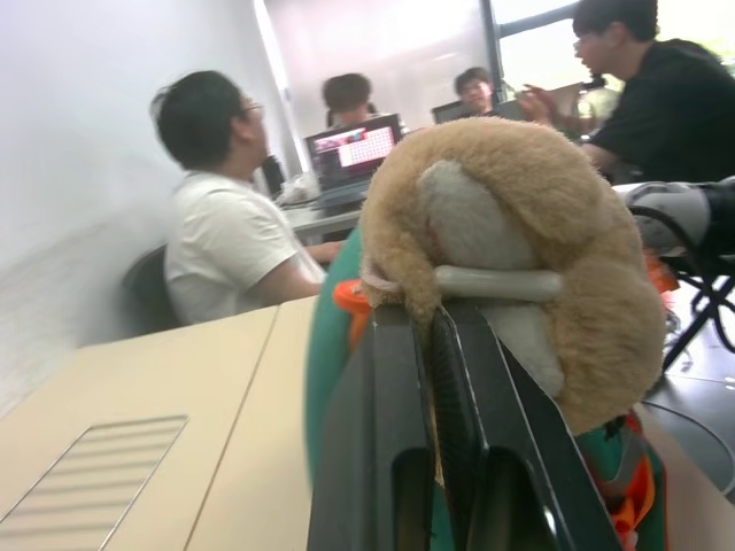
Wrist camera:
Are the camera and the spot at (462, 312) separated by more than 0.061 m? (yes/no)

Yes

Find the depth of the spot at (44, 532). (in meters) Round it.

0.39

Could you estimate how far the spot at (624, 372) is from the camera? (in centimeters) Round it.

9

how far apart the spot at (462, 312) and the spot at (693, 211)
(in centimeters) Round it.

33

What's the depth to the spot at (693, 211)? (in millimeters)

328

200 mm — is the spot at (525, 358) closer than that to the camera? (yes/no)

Yes

